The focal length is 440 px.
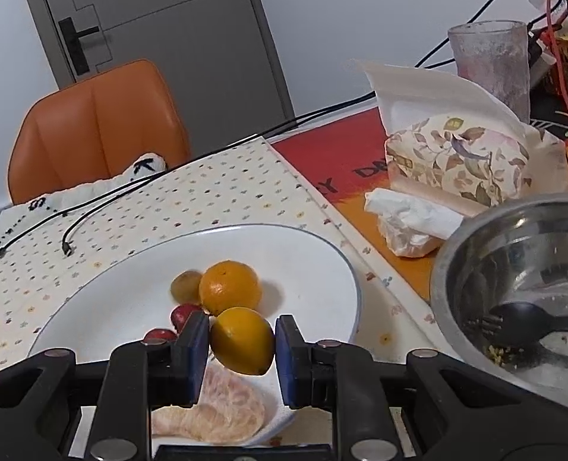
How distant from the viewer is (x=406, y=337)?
9.12 inches

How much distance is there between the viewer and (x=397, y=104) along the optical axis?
1.119ft

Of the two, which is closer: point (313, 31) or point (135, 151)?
point (135, 151)

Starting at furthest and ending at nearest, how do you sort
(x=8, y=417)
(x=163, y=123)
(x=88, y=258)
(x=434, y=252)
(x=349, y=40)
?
(x=349, y=40) > (x=163, y=123) > (x=88, y=258) > (x=434, y=252) > (x=8, y=417)

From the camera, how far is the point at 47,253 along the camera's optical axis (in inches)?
18.91

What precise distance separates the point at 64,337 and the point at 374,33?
104.6 cm

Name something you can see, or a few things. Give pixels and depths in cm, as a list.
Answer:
- yellow-orange fruit (241,340): 12.7 cm
- white plate (309,264): 27.6 cm

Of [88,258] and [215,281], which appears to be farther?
[88,258]

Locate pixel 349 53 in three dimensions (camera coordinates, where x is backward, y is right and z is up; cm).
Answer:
(-121.7, 19.8, 51.2)

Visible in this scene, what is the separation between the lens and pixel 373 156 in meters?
0.473

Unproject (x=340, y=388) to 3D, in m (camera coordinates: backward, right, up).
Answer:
(-0.080, 0.011, -0.030)

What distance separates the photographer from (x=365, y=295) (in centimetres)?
27.0

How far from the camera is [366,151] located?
0.491 m

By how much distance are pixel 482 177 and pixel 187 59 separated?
1601 mm

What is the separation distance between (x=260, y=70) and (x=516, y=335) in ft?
5.735

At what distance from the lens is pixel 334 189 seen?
0.429 m

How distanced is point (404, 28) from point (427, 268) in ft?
2.714

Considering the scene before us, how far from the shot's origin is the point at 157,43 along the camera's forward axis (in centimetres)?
158.8
